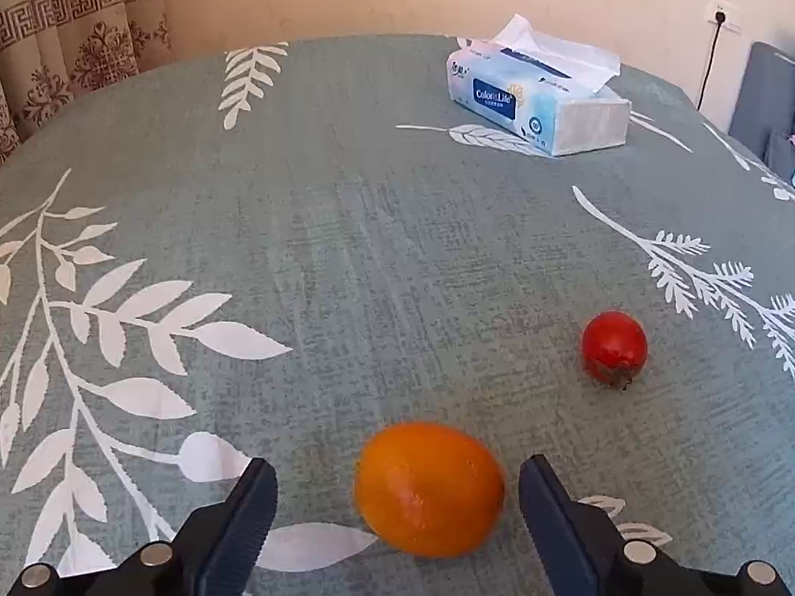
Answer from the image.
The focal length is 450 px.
Query: How wide should I open the fingers to get around the orange located at <428, 486> (mm)?
Result: 40
Query: Give me the depth of the red tomato located at <614, 348>. In mm, please.
Result: 150
Query: Could you estimate how far the tissue box is from the camera (mm)?
Result: 261
